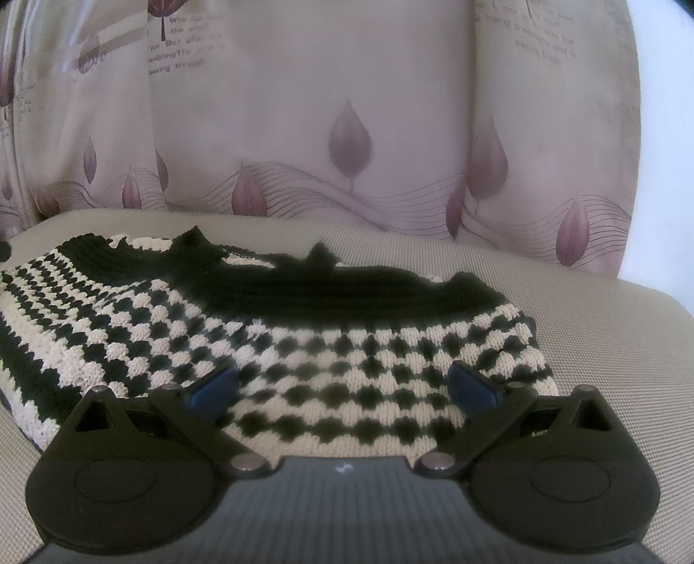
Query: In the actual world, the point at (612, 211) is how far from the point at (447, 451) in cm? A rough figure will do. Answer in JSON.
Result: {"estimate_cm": 41}
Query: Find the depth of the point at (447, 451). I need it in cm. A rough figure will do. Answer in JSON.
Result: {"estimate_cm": 6}
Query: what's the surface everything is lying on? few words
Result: beige textured fabric, like a seat or couch
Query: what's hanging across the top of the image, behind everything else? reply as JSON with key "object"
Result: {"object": "curtain"}
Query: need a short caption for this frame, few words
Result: Gripper over black and cream knitwear
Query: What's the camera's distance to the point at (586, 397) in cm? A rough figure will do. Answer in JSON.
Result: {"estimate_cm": 7}
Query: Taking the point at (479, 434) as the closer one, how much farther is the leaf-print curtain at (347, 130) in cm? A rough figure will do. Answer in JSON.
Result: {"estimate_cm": 28}
